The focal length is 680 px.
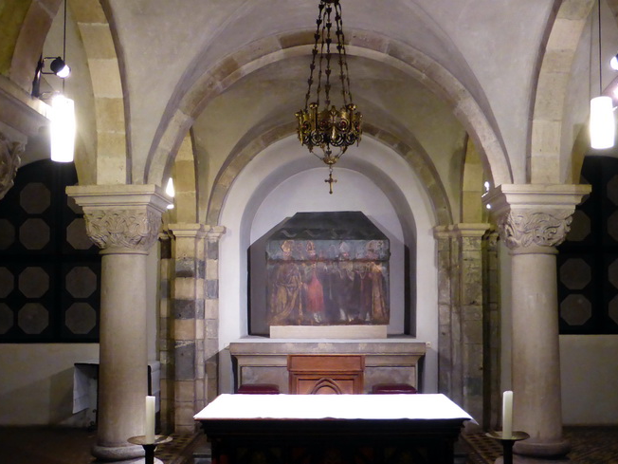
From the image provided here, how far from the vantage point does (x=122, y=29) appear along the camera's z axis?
5.97 meters

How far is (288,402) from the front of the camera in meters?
4.71

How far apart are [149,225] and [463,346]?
209 inches

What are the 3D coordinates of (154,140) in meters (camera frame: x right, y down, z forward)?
(-1.39, -0.81, 6.23)

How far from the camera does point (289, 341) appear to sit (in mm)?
9724

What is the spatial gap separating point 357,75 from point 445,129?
1.63m

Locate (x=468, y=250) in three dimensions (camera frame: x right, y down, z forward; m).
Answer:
(2.32, 0.26, 9.82)

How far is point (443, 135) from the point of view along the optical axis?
991 centimetres

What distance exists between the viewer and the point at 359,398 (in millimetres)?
4930

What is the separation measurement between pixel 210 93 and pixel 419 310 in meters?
5.39

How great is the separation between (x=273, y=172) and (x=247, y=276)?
1849 millimetres

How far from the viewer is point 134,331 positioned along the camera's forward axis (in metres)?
6.12

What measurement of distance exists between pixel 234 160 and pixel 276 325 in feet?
8.45

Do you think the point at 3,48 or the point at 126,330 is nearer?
the point at 3,48

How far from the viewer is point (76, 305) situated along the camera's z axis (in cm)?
1058

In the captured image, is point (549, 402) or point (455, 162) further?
point (455, 162)

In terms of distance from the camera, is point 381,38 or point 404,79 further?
point 404,79

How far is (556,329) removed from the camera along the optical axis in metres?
6.07

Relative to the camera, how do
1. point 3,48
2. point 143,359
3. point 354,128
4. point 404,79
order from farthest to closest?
point 404,79 > point 143,359 > point 354,128 > point 3,48

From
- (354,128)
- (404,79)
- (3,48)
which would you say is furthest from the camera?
(404,79)

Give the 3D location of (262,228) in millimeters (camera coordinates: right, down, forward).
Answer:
(-829, -60, 12118)

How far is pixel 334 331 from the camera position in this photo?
33.5ft

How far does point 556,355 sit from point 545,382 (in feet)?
0.91
